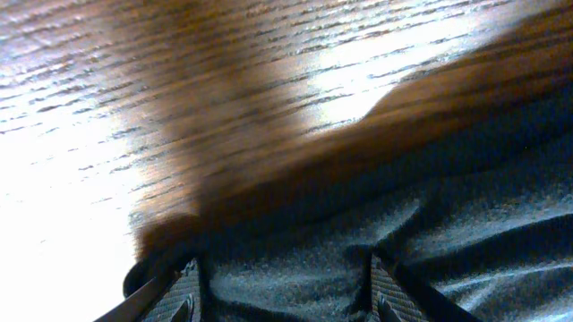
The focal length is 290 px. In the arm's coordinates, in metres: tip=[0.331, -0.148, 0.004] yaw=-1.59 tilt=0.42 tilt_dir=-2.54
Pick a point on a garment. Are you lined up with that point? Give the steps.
Garment: at (462, 207)
Spot straight below the gripper: (285, 264)
Gap right in the picture: about 0.050 m
Gap up in the picture: about 0.025 m
Picture right, in the arm's axes = (cos(yaw), sin(yaw)) = (cos(-1.59), sin(-1.59)) = (-0.019, -1.000)
Picture up, in the arm's axes = (-sin(yaw), cos(yaw)) = (1.000, -0.019)
Move = gap right * picture right + gap up * picture up = 0.050 * (-0.019, -1.000) + 0.025 * (1.000, -0.019) = (0.024, -0.050) m
New position = tip + move = (0.331, -0.148) + (0.024, -0.050) = (0.355, -0.198) m
Distance to move = sqrt(0.024^2 + (-0.050)^2) = 0.055 m
Lined up (within 0.02 m)? 0.055 >= 0.02, so no
